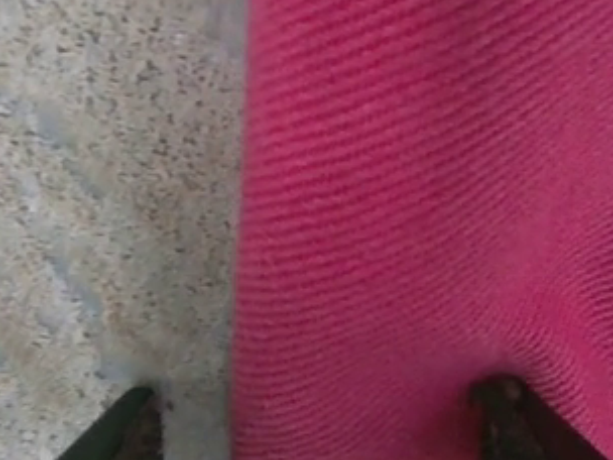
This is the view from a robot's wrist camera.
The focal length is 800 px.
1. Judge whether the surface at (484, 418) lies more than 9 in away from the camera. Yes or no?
no
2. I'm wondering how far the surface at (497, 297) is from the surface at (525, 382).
roughly 0.5 in
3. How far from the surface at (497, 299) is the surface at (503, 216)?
roughly 0.4 in
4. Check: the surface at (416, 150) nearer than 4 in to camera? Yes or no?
yes
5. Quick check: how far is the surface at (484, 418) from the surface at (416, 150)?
roughly 1.4 in
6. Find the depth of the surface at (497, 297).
roughly 3.6 in
